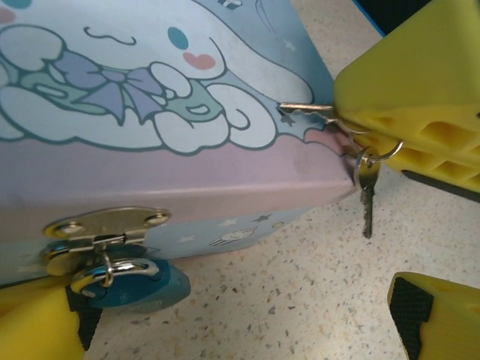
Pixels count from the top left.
In terms of horizontal position, is the key at 367,169 to the right of the gripper? Return a boolean.
true
If the pale blue cartoon box at 137,103 stays put, does the gripper need to shift left to align with it? Return a boolean.
true
Is the key at 367,169 supposed to come closer to the camera or go farther from the camera to get to the pale blue cartoon box at 137,103?
closer
In the image, to move the pale blue cartoon box at 137,103 to the key at 367,169, is the direction down or up?
down
